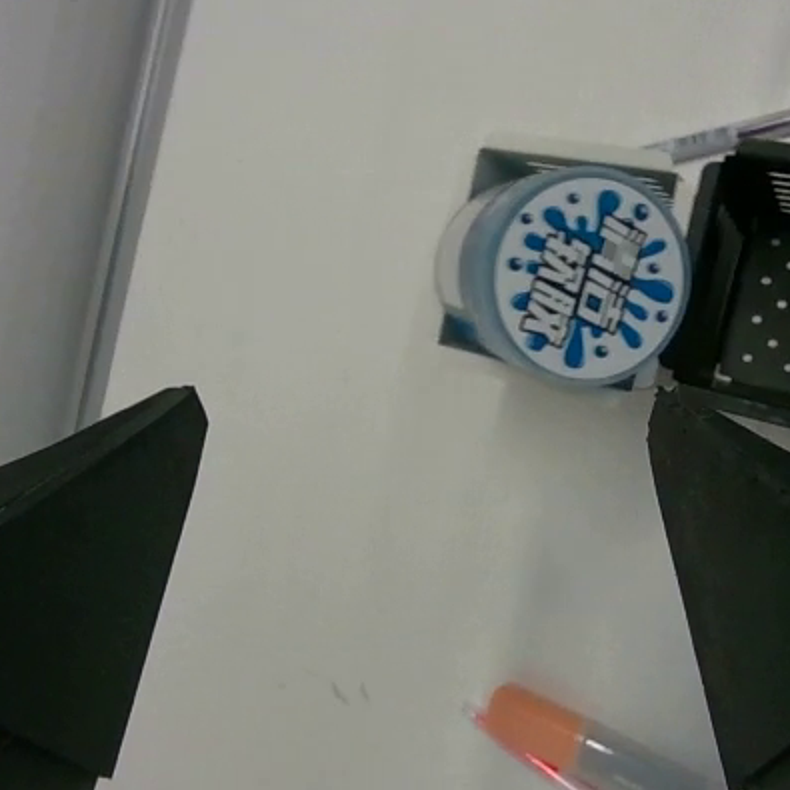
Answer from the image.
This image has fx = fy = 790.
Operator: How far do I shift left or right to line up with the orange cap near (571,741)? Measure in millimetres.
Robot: 59 millimeters right, approximately.
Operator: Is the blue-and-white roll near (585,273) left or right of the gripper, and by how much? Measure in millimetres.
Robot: For the blue-and-white roll near (585,273): 46 millimeters right.
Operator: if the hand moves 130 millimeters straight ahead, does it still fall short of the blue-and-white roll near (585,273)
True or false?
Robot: False
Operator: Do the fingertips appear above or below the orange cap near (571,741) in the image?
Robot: The fingertips appear above the orange cap near (571,741) in the image.
